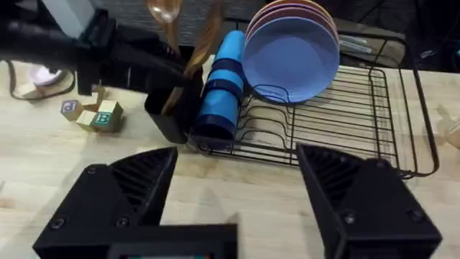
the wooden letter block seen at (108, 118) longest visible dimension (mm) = 66
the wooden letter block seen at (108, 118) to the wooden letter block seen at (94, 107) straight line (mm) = 53
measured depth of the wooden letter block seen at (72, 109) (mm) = 527
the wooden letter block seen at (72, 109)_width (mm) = 38
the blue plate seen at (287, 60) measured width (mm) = 172
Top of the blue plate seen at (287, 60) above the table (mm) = 167
